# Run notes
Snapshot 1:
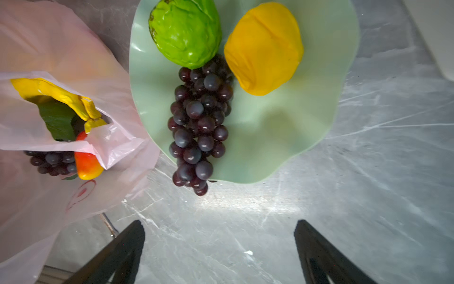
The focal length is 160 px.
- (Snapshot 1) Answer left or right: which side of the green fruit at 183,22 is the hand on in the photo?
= right
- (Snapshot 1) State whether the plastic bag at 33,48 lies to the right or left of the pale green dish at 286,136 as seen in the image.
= left
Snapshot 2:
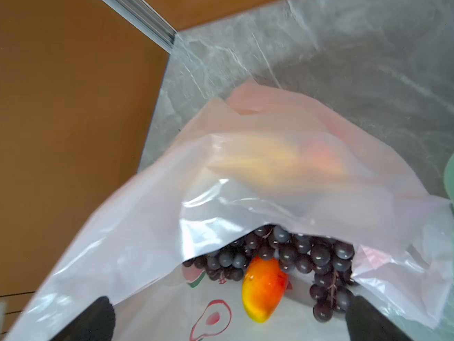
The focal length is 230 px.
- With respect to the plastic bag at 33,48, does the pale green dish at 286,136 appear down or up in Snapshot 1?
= down
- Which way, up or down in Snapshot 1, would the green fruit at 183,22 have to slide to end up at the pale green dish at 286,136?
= down
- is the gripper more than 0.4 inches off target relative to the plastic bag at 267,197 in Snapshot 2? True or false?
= true
